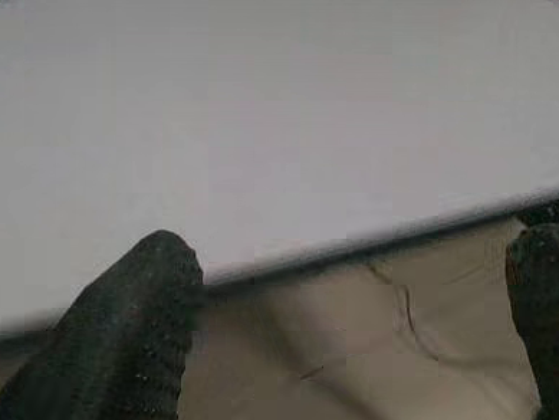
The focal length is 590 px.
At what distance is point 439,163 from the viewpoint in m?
0.307

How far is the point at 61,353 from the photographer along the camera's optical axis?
0.069m

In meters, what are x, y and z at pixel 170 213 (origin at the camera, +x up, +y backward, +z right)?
(-0.002, -0.242, -0.045)

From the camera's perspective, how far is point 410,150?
1.032ft

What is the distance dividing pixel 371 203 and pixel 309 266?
5.3 centimetres

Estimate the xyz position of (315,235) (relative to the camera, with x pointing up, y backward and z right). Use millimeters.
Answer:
(-11, -243, 15)

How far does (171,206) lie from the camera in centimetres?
24.6

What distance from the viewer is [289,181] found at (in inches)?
10.77

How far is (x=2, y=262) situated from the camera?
8.22 inches

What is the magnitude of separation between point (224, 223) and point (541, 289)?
0.540 feet

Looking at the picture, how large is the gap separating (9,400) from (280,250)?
0.559 feet

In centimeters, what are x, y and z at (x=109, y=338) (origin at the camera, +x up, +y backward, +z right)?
(-1.6, -7.1, -2.0)

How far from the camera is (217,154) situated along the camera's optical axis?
28.4cm

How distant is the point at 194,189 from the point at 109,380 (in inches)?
7.67

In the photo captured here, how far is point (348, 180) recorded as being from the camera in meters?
0.281

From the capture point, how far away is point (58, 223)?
0.229 metres
